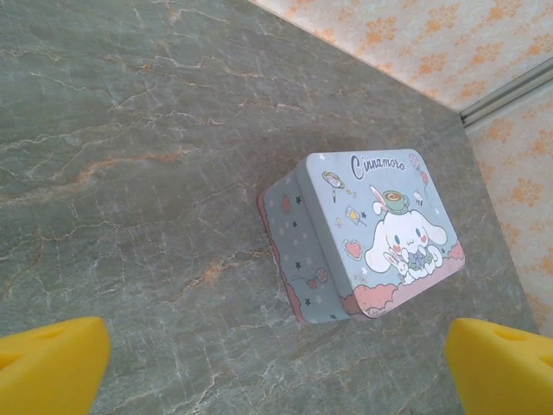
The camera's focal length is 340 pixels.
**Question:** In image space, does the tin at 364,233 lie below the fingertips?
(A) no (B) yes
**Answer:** A

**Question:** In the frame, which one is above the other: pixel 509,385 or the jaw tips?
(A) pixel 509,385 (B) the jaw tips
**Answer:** B

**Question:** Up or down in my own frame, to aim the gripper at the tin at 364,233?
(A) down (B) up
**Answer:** A

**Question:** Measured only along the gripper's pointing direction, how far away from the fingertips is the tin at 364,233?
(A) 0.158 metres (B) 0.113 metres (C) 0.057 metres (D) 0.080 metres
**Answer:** A

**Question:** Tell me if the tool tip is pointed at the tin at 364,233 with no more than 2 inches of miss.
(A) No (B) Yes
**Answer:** A

